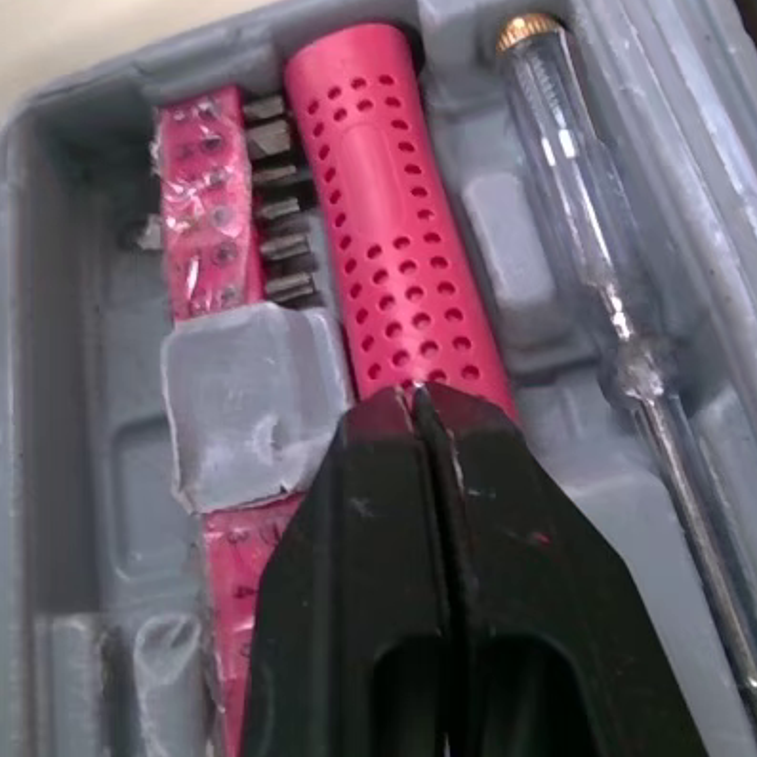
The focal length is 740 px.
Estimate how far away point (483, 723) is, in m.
0.060
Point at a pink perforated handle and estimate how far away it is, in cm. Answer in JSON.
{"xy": [391, 243], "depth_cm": 11.2}
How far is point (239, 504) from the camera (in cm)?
10.0
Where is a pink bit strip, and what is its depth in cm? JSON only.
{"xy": [212, 235], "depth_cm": 11.9}
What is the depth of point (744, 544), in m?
0.084
